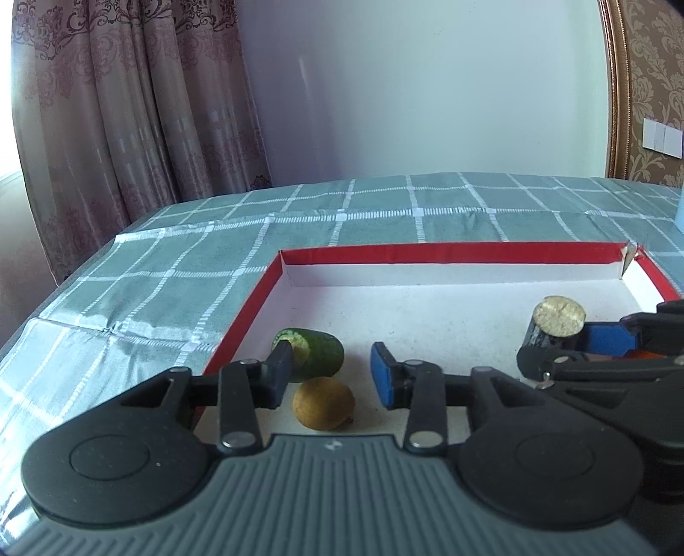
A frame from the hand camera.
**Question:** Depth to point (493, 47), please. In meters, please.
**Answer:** about 0.691 meters

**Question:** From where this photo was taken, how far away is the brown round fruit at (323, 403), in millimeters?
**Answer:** about 145 millimeters

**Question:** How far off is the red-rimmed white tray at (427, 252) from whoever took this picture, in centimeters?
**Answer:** about 23.8 centimeters

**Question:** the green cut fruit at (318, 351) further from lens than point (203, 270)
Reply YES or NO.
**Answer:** NO

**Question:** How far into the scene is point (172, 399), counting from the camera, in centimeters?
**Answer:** about 7.4 centimeters

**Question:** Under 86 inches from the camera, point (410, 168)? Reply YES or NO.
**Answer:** YES

